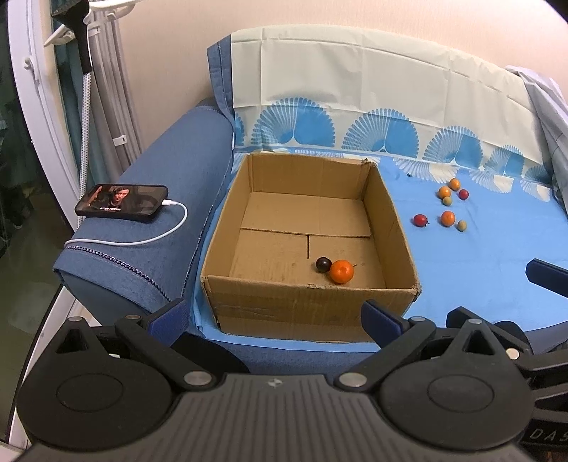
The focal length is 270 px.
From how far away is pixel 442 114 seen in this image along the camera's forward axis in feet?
2.27

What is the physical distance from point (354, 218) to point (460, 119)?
618mm

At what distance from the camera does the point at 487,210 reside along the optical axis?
60.0cm

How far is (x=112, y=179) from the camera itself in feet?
2.64

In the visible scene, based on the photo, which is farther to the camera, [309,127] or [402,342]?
[309,127]

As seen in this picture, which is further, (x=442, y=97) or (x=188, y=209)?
(x=442, y=97)

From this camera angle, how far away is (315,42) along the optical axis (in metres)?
0.62

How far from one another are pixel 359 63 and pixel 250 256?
2.141 feet

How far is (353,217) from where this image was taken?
54.5 centimetres

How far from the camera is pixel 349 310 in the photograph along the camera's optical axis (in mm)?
319

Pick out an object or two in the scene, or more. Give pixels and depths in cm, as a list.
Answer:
- orange fruit [342, 271]: 40.5 cm
- open cardboard box [309, 302]: 31.5 cm
- phone [123, 202]: 35.2 cm
- small dark fruit [323, 264]: 42.6 cm

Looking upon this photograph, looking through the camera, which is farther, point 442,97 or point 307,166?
point 442,97

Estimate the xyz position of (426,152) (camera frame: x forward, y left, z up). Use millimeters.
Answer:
(770, -512, 293)

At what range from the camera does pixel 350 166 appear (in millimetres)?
537

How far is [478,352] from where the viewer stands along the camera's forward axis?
6.8 centimetres

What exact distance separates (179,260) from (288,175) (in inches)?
12.16

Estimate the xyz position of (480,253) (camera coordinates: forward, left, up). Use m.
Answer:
(0.488, -0.480, -0.037)

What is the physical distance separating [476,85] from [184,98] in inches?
43.64
